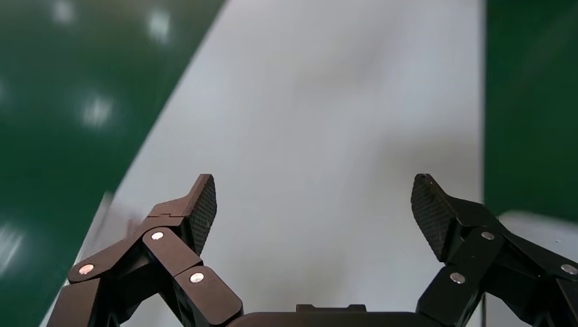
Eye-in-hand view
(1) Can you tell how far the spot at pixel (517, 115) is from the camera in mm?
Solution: 527 mm, roughly.
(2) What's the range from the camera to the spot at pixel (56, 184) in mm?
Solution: I'd say 446 mm.
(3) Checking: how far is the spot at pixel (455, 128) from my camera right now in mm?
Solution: It's about 511 mm away.
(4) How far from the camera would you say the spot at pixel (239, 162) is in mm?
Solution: Approximately 474 mm.
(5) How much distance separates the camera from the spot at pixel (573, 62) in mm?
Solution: About 579 mm.
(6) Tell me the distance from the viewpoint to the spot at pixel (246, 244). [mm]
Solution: 428 mm, roughly.
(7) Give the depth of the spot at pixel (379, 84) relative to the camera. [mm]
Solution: I'd estimate 537 mm.
